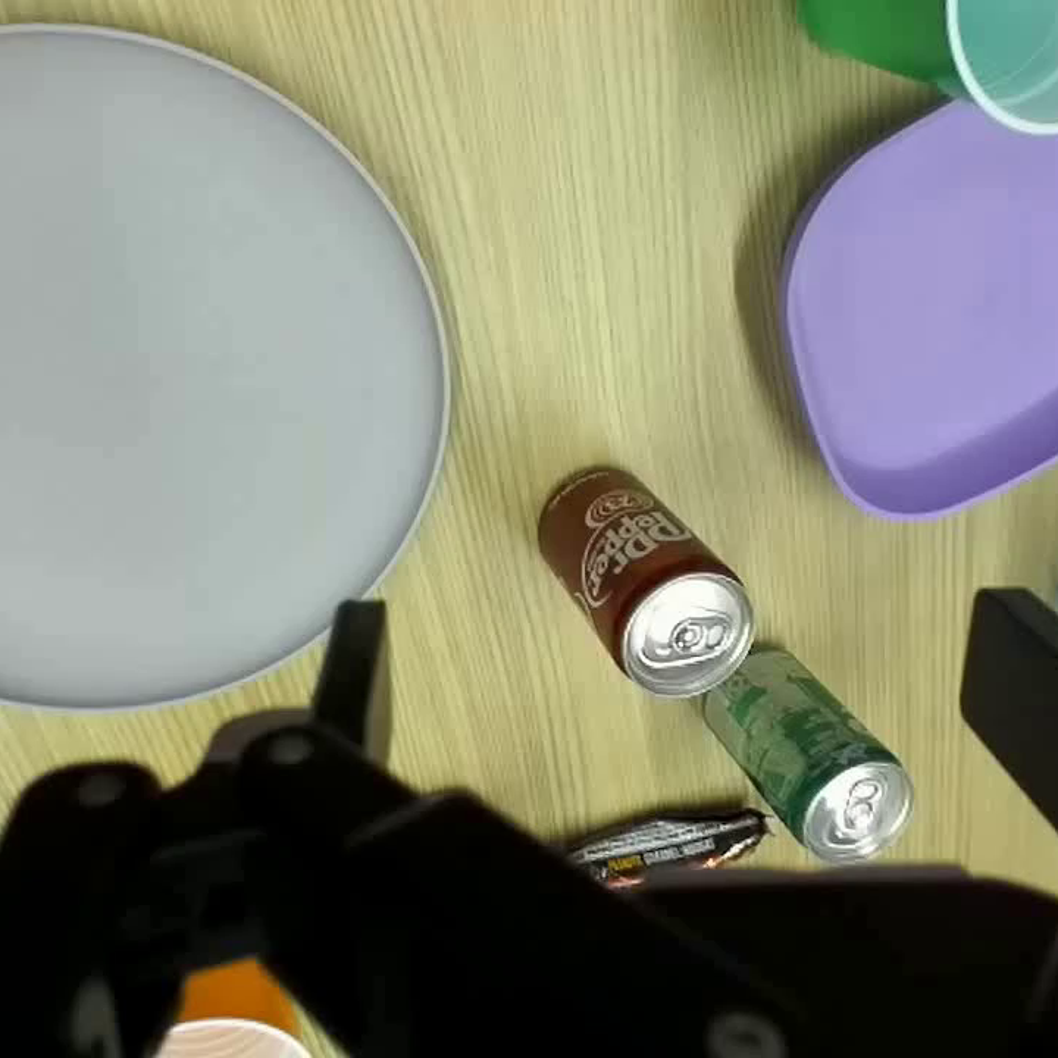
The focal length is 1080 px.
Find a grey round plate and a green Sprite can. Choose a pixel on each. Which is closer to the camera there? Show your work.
Grey round plate: pixel (65, 350), depth ~ 40.7 cm
Green Sprite can: pixel (829, 776), depth ~ 45.2 cm
Compare the depths: 40.7 < 45.2
Answer: grey round plate
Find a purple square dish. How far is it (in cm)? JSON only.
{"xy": [979, 269], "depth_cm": 48.5}
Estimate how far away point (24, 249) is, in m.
0.388
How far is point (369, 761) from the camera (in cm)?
11.5
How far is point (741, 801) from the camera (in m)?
0.594
